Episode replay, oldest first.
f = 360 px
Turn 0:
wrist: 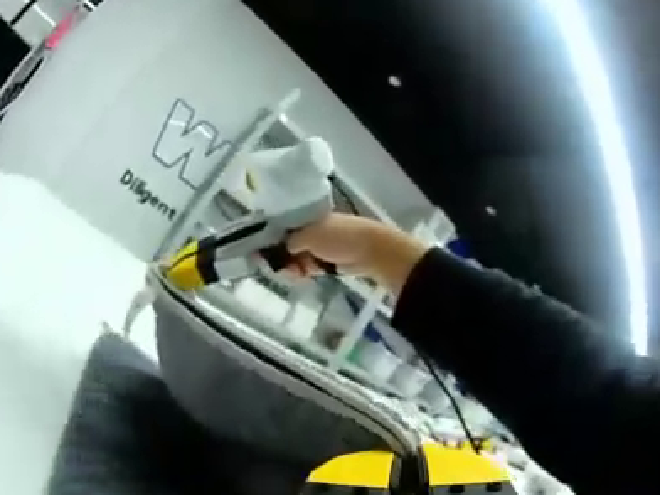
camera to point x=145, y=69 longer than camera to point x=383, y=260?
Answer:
Yes
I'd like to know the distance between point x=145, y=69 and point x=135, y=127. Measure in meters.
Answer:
Approximately 0.45 metres
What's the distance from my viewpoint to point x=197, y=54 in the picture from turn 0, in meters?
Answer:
Approximately 2.35 metres
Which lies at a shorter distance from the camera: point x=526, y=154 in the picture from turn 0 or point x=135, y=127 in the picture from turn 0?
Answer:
Point x=135, y=127 in the picture from turn 0
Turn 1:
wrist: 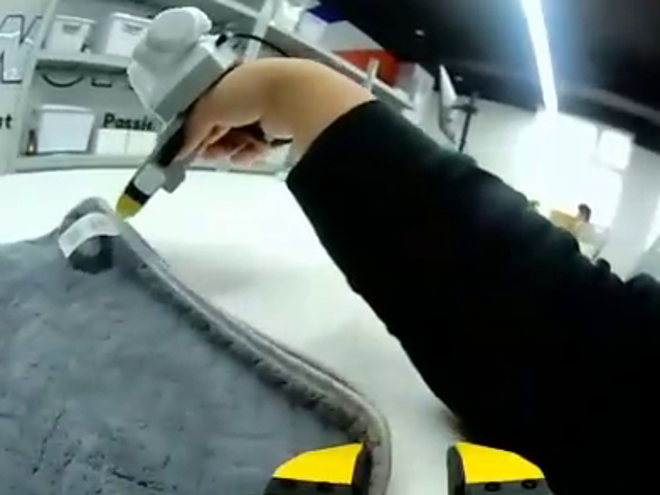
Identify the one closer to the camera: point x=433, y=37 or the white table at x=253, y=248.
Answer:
The white table at x=253, y=248
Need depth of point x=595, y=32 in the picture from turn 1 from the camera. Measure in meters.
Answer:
Approximately 2.21 metres
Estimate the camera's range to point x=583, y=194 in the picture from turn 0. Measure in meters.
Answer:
Approximately 2.42 metres
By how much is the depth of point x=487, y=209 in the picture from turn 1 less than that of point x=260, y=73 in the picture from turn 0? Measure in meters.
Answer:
2.46 metres
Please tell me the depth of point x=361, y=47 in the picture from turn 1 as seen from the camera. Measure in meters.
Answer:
Approximately 3.69 metres
